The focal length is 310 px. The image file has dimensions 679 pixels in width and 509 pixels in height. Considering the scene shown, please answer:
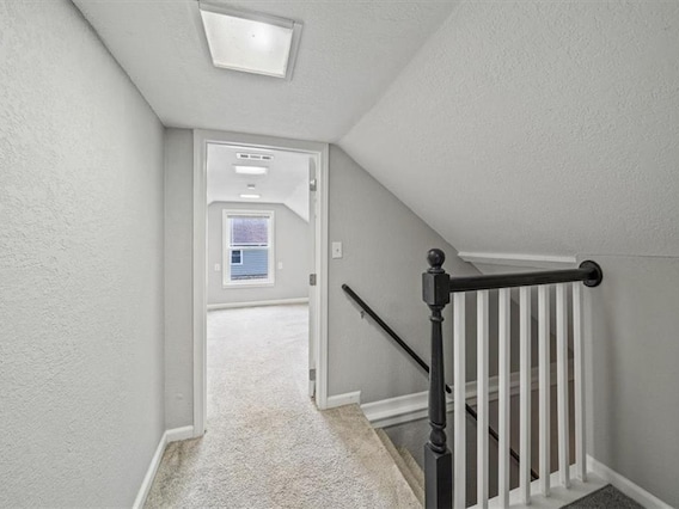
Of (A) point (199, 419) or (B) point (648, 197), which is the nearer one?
(B) point (648, 197)

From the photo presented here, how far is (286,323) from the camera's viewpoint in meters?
4.80

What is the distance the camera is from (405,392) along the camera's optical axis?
7.85 ft

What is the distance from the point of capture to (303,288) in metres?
6.48

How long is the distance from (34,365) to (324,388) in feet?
5.57

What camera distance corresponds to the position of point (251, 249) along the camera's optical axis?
6.26m

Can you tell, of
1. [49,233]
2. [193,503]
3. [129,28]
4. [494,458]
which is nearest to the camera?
[49,233]

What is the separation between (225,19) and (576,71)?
113 centimetres

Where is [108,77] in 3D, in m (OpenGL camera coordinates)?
(-0.86, 0.66, -1.14)

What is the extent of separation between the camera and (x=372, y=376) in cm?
231

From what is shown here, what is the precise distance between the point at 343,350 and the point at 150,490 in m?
1.30

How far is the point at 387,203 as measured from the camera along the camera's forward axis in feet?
7.73

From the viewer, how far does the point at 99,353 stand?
1.08 m

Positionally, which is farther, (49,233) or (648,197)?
(648,197)

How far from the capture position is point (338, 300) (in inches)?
87.7

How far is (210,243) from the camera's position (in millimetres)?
5858

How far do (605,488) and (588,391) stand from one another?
43 cm

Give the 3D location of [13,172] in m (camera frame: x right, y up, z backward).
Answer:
(-0.75, 0.19, -0.71)

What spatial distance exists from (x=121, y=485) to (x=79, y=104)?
1.43 m

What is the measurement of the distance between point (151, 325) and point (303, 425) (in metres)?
1.14

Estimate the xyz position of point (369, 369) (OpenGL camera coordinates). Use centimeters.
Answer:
(23, -87, -231)

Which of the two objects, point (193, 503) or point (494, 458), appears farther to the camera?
point (494, 458)

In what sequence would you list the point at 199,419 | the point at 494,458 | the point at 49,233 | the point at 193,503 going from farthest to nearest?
the point at 494,458 → the point at 199,419 → the point at 193,503 → the point at 49,233
